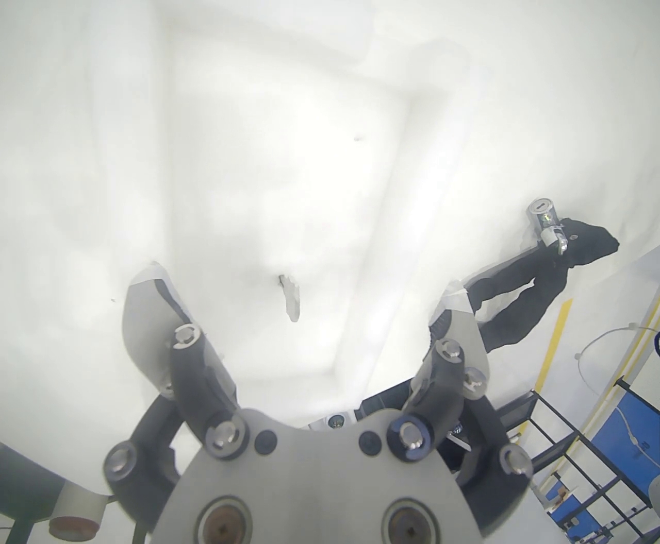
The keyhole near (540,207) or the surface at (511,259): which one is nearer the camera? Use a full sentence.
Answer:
From the camera's viewpoint, the closer of the keyhole near (540,207) and the surface at (511,259) is the keyhole near (540,207).
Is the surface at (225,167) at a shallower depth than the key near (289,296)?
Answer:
yes
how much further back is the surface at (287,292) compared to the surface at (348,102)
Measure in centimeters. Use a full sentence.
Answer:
The surface at (287,292) sits deeper in the scene than the surface at (348,102), by 4.4cm.
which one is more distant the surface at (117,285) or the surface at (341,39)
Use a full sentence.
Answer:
Of the surface at (117,285) and the surface at (341,39), the one sitting further away is the surface at (117,285).
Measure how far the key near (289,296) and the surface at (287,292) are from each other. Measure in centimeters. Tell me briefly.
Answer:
Straight-line distance, the key near (289,296) to the surface at (287,292): 0.4cm.
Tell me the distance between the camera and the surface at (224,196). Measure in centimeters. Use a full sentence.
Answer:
From the viewpoint of this photo, the surface at (224,196) is 13.8cm away.
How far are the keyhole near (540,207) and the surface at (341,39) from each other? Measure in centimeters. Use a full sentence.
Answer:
The 3D distance between the keyhole near (540,207) and the surface at (341,39) comes to 22.3cm.
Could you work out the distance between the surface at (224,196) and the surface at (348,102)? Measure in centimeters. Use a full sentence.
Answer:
Measured in 3D, the distance from the surface at (224,196) to the surface at (348,102) is 8.5cm.
